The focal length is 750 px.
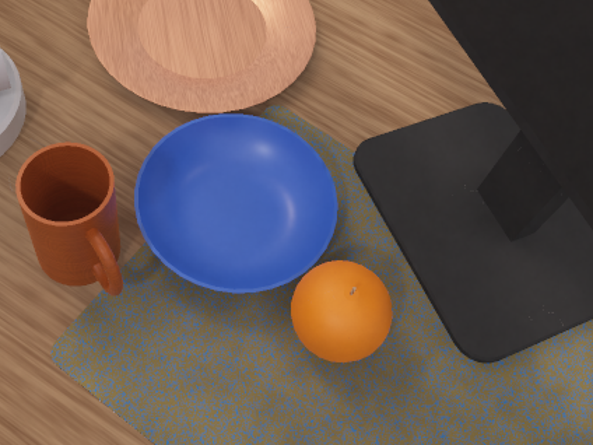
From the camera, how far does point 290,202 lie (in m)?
0.646

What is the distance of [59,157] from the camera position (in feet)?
1.748

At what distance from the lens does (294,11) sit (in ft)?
2.435

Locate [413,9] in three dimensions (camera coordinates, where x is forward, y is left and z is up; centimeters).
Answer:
(78.6, -12.3, 22.5)

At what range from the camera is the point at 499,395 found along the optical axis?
60.5 centimetres

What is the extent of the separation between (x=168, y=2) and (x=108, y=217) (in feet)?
0.994

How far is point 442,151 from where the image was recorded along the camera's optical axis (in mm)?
691

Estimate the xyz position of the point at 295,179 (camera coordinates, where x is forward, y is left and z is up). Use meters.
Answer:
(0.649, 0.001, 0.037)

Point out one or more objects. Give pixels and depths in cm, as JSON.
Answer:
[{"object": "mug", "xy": [70, 196], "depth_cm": 58.6}, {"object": "bowl", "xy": [235, 203], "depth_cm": 63.9}, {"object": "plate", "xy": [202, 25], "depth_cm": 72.6}]

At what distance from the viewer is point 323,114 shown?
0.705m

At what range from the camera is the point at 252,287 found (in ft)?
1.902

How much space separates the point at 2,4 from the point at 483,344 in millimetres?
543

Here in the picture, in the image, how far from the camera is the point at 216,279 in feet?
1.936
